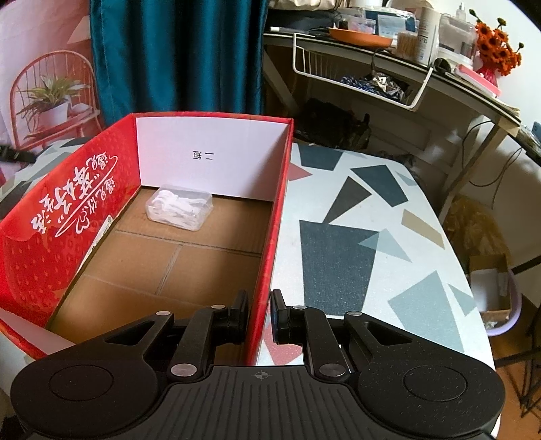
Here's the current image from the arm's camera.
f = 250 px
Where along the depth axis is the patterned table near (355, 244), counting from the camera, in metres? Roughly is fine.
0.32
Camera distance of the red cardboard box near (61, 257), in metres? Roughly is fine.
0.21
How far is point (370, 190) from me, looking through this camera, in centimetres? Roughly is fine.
42
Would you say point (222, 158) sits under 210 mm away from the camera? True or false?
False.
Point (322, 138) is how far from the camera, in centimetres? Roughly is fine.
84
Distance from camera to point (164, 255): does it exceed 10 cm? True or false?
True.
